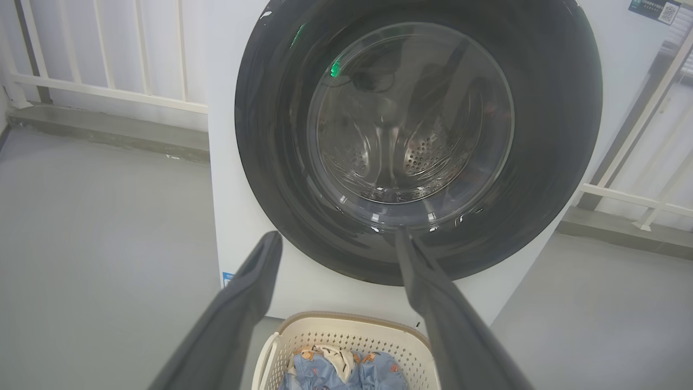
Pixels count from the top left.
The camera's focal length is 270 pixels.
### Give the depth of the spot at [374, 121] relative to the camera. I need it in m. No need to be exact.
Approx. 0.42 meters

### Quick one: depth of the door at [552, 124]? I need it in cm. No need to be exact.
Approx. 34 centimeters

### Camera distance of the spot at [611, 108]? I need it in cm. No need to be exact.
Approx. 36 centimeters

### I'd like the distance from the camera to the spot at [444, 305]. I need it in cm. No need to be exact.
Approx. 7 centimeters

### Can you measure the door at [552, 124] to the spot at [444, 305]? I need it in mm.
Approx. 384 millimeters

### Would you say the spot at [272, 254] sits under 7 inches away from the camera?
Yes

